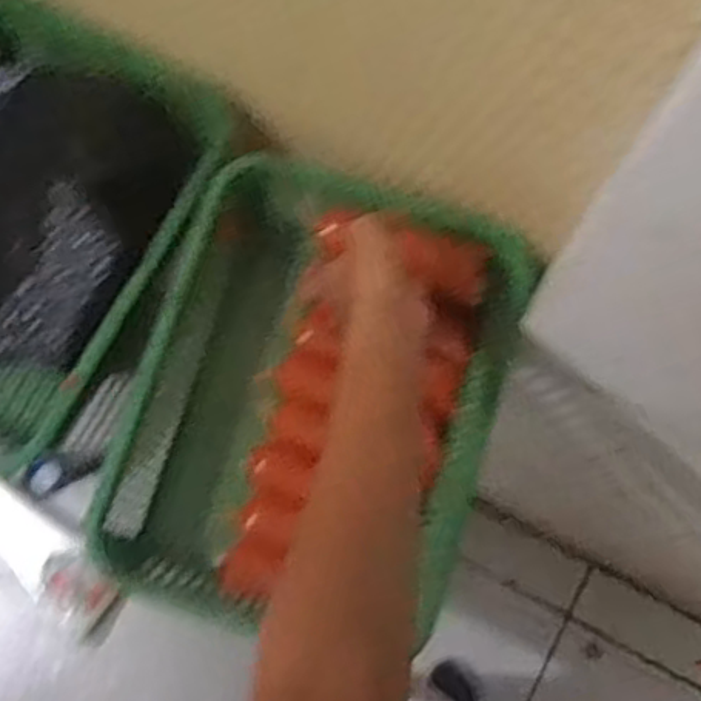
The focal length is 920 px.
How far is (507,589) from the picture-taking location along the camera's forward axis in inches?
59.74

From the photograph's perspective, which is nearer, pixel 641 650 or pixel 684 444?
pixel 684 444

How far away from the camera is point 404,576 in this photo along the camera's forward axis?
1.567 ft

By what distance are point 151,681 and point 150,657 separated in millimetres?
19

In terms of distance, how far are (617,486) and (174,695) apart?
518mm

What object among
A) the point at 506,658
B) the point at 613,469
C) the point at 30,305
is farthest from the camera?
the point at 506,658

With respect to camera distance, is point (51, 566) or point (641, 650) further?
point (641, 650)

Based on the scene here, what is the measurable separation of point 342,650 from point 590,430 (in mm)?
539

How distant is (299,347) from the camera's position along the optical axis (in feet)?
2.453

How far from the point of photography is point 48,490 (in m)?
0.740

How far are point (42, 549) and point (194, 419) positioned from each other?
0.158 meters

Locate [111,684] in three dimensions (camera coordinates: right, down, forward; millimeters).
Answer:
(-186, 261, 701)

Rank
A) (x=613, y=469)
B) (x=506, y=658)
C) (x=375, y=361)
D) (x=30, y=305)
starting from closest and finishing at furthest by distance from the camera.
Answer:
1. (x=375, y=361)
2. (x=30, y=305)
3. (x=613, y=469)
4. (x=506, y=658)

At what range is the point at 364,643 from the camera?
417 millimetres

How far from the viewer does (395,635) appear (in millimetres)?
443

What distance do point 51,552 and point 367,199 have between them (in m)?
0.374

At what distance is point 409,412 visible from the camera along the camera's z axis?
54.8 cm

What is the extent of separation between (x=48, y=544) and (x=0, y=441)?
0.300 feet

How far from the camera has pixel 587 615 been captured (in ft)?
5.024

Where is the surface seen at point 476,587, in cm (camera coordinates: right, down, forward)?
(20.9, 39.5, 150.4)

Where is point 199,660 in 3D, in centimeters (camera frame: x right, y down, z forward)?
(-11.8, 24.3, 70.4)

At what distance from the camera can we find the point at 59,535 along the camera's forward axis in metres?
0.724

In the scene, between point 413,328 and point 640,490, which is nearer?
point 413,328
